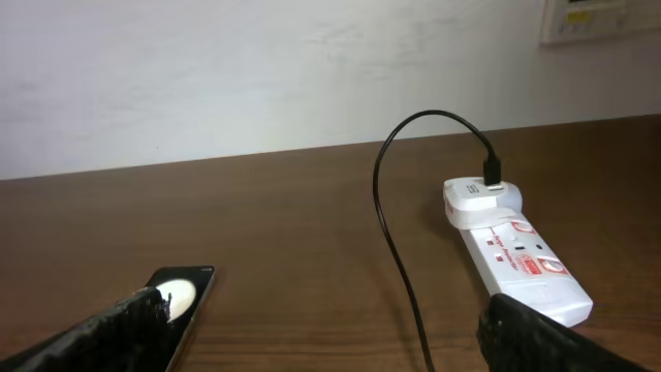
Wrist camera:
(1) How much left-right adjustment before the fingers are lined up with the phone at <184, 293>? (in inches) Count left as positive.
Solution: 5.6
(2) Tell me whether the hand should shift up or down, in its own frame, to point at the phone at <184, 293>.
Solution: down
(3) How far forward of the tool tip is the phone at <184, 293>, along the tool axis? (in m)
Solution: 0.182
